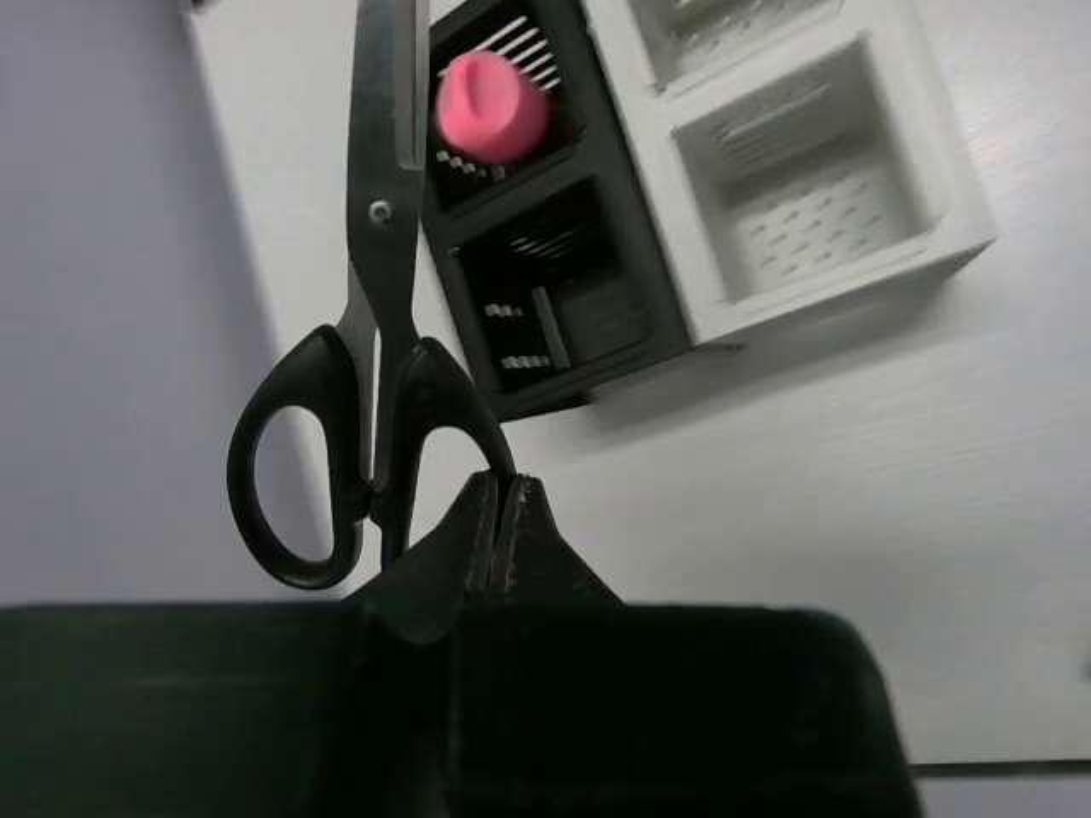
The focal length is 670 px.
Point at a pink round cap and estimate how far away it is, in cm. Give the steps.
Pixel: (490, 109)
Opposite edges: (440, 84), (542, 135)
Span in the image = √((542 - 440)² + (135 - 84)²) = 114 px
True span ≈ 4.9 cm
Depth = focal length · true span / span in the image = 670 · 4.9 / 114 = 28.8 cm
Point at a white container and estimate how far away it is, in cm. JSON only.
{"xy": [796, 144], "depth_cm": 32.8}
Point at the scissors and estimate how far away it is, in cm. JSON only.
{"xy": [324, 379], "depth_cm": 14.5}
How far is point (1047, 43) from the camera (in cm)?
31.4
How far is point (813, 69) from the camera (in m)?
0.251
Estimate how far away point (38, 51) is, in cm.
49.0
